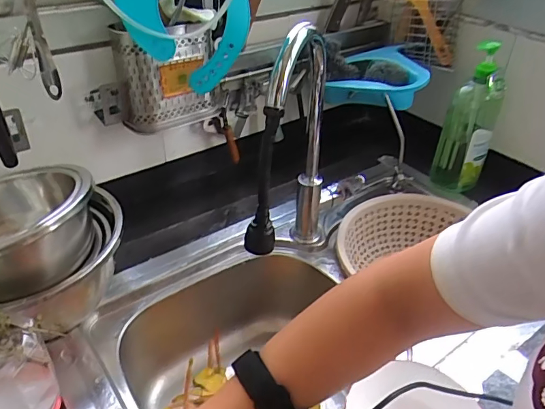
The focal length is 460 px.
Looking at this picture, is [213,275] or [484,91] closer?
[213,275]

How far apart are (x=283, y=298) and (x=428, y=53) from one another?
2.011 ft

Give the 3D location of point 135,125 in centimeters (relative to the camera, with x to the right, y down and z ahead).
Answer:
(-22.8, -13.1, 76.2)

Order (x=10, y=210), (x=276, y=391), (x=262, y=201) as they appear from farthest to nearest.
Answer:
(x=10, y=210), (x=262, y=201), (x=276, y=391)

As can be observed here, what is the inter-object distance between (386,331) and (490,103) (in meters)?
0.705

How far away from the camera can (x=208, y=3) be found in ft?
2.740

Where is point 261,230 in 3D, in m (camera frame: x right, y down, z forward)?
(-0.014, 0.032, 0.571)

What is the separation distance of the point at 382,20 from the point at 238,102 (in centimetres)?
45.0

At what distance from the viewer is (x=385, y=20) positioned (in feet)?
3.628

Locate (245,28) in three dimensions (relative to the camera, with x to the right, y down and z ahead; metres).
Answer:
(-0.048, -0.316, 0.822)

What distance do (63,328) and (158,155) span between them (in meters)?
0.387

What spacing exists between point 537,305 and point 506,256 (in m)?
0.036

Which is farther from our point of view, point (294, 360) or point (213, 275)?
point (213, 275)

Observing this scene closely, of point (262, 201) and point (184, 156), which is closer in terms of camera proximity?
point (262, 201)

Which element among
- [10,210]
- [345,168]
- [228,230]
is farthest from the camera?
[345,168]

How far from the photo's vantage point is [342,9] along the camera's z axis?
3.245ft

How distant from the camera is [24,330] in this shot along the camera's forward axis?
483 millimetres

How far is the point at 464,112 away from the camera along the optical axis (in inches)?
36.14

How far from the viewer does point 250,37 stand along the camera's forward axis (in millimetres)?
888

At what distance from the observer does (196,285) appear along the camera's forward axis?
796mm

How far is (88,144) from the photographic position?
32.40 inches

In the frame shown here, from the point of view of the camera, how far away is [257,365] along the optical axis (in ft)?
1.213

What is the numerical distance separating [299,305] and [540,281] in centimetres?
61.8
